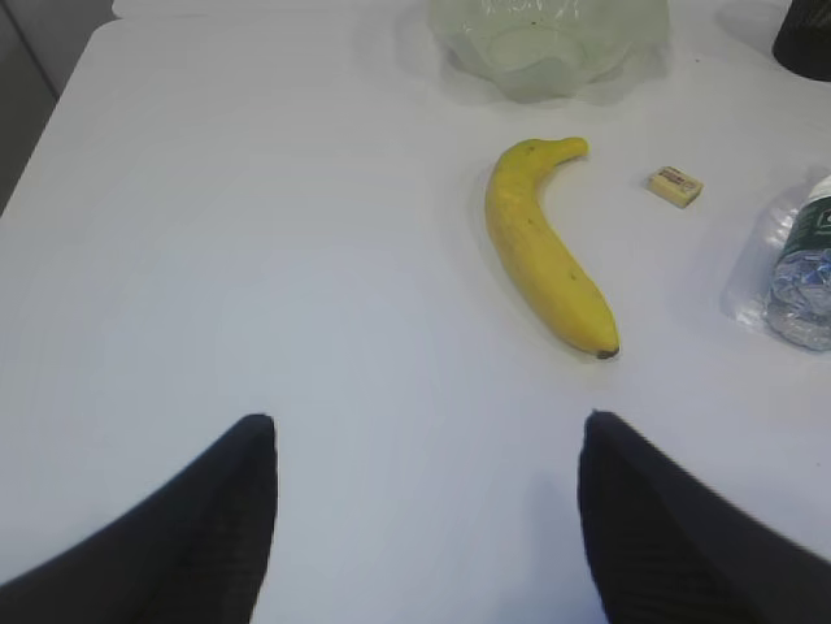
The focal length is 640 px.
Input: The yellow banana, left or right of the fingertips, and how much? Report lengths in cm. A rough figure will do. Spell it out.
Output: eight centimetres to the right
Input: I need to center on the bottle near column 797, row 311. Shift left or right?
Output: right
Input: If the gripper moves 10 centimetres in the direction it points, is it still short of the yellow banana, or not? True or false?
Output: true
